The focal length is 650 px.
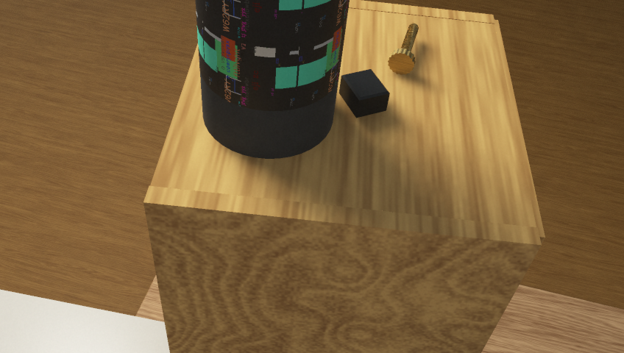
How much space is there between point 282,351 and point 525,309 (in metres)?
0.57

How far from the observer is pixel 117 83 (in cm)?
229.3

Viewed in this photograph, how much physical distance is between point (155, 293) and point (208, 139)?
0.56 m

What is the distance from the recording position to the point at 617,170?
2.19 m

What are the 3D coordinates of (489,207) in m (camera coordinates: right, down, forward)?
(0.108, 0.019, 0.393)

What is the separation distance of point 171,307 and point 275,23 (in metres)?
0.23

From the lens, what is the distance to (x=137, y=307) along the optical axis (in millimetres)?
1693

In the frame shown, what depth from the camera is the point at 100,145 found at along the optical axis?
6.820 feet

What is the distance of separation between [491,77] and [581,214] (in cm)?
172.3

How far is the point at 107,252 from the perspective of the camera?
5.911ft

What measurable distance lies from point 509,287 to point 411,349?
0.10 meters

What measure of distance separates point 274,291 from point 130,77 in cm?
203.6

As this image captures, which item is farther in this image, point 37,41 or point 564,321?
point 37,41

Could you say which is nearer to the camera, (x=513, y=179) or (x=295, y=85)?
(x=295, y=85)

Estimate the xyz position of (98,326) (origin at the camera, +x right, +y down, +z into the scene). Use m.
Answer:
(-0.290, 0.204, 0.878)

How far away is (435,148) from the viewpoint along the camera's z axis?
0.42 meters

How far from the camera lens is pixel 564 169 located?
85.41 inches

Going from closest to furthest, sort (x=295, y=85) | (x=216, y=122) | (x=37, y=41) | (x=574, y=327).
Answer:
(x=295, y=85) → (x=216, y=122) → (x=574, y=327) → (x=37, y=41)

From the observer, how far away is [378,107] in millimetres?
439

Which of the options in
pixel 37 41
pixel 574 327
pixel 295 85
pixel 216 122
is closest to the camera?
pixel 295 85

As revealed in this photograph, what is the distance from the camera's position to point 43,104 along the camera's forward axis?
2.19 meters

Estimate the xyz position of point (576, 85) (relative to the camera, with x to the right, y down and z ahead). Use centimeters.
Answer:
(102.0, -35.1, 249.1)
